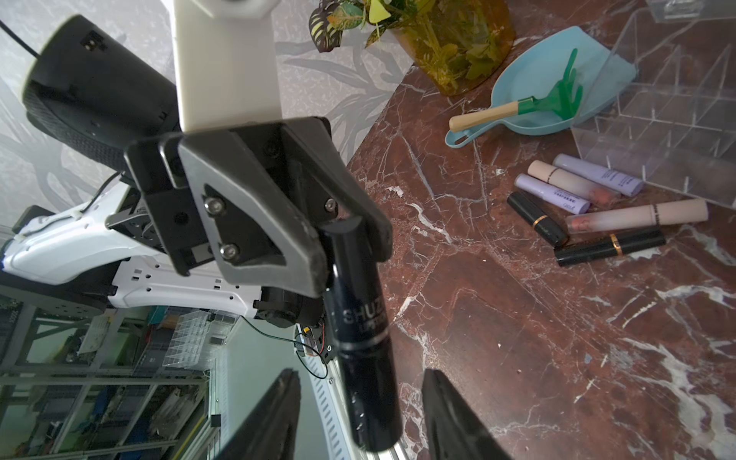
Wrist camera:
end effector advance needed to reach the organizer at (663, 135): 21.1 centimetres.
Cam-frame end effector up/down to face the organizer at (663, 135): Up.
the organizer at (663, 135) left/right of gripper: Right.
